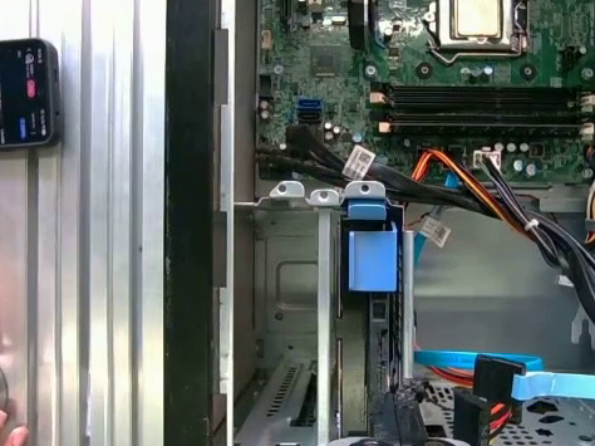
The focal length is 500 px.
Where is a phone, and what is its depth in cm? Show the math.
Position in the image: (10, 77)
Edges: (11, 40), (11, 148)
Apparent size = 148 - 40 = 108 px
Actual size ≈ 8.0 cm
Distance = focal length * actual size / apparent size = 500 * 8.0 / 108 = 37.0 cm
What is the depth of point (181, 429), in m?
0.20
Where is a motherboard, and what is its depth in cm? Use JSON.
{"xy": [421, 30], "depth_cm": 36.1}
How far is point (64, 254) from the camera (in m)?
0.38
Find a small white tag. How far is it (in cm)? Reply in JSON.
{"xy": [362, 158], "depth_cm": 28.7}
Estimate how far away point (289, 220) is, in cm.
37.3
